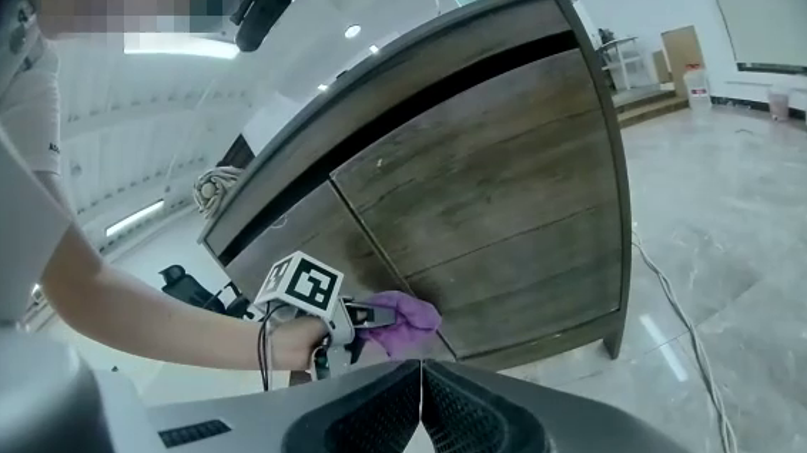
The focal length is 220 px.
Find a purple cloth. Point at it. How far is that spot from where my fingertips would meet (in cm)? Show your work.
Where the fingertips would meet: at (406, 359), depth ≈ 10.7 cm
Purple cloth: at (417, 321), depth ≈ 35.9 cm
Forward = object depth − fingertip depth = 35.9 − 10.7 = 25.2 cm
Right of the fingertips ≈ 0.1 cm
Down from the fingertips ≈ 5.5 cm
Total distance = √(forward² + right² + down²) = √(25.2² + 0.1² + 5.5²) = 25.8 cm
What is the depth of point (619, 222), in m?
0.258
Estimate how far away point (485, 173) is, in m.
0.257
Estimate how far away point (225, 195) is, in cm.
30.5
